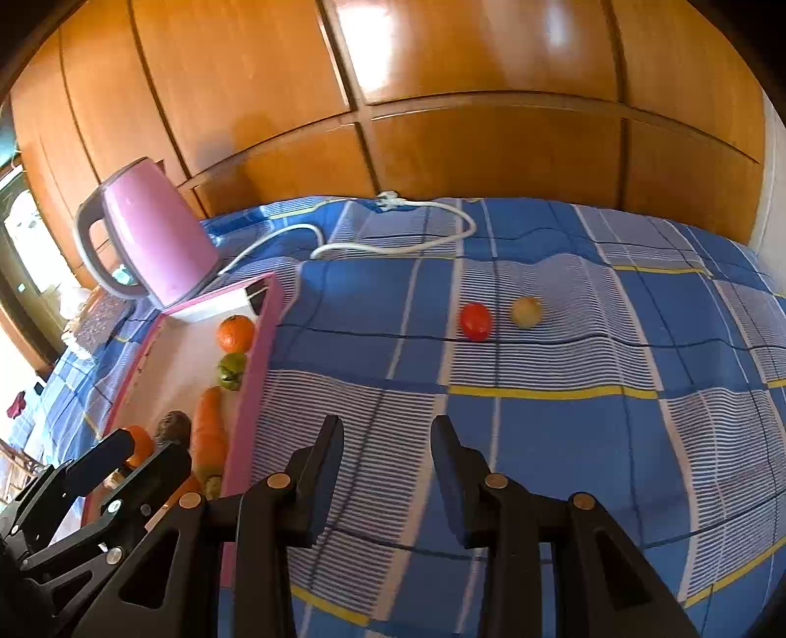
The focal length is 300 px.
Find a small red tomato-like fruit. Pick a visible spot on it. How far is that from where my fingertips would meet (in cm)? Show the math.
Where the fingertips would meet: at (388, 425), depth ≈ 12.9 cm
Small red tomato-like fruit: at (473, 317), depth ≈ 21.7 cm
Forward = object depth - fingertip depth = 21.7 - 12.9 = 8.8 cm
Right of the fingertips ≈ 6.4 cm
Down from the fingertips ≈ -5.5 cm
Straight-line distance = sqrt(forward^2 + right^2 + down^2) = sqrt(8.8^2 + 6.4^2 + (-5.5)^2) = 12.2 cm
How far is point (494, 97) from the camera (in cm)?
27.9
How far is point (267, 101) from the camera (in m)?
0.329
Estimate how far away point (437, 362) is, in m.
0.219
